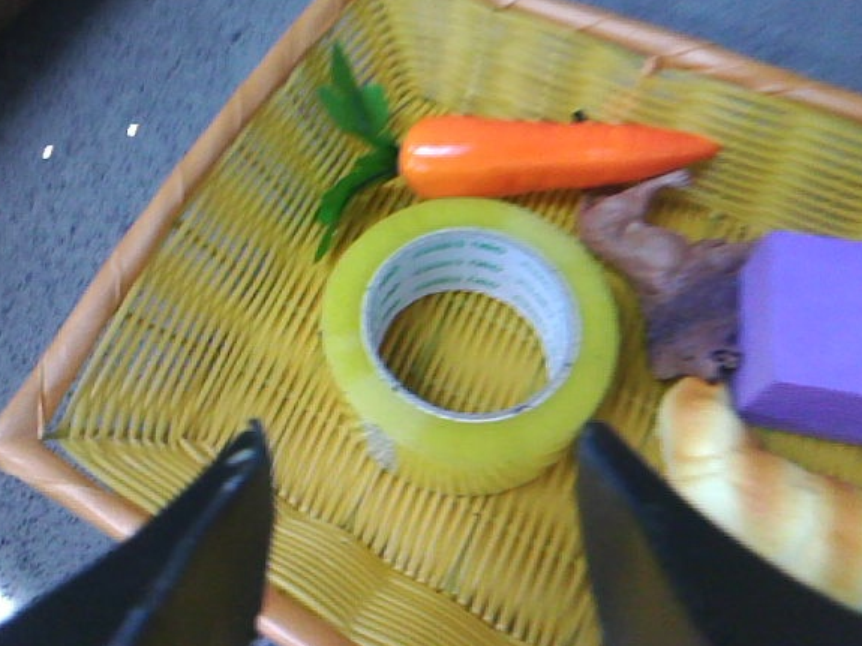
**Question:** Is the tape's width under 20 centimetres?
**Answer:** Yep.

**Question:** Give me the depth of the yellow basket located at (191,339). Round it.
**Answer:** 30 centimetres.

